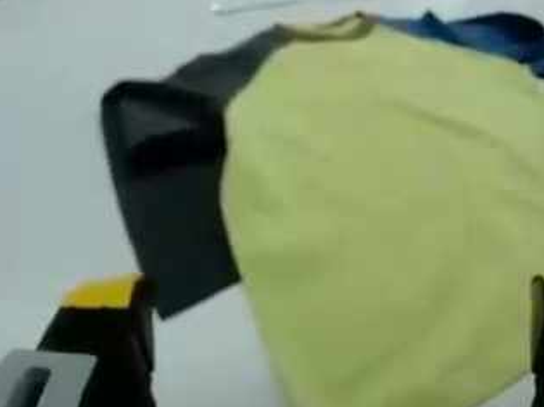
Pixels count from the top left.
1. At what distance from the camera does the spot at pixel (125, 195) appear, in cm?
I'd estimate 26.5 centimeters.
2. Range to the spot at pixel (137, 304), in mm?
92 millimeters, roughly.
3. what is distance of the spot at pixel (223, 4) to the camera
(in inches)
Around 19.4 inches.
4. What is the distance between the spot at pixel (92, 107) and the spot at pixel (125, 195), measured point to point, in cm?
Best guess: 14.0 centimeters.
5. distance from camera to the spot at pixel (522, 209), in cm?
Looks like 22.1 centimeters.
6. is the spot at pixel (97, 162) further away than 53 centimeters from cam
Nope.
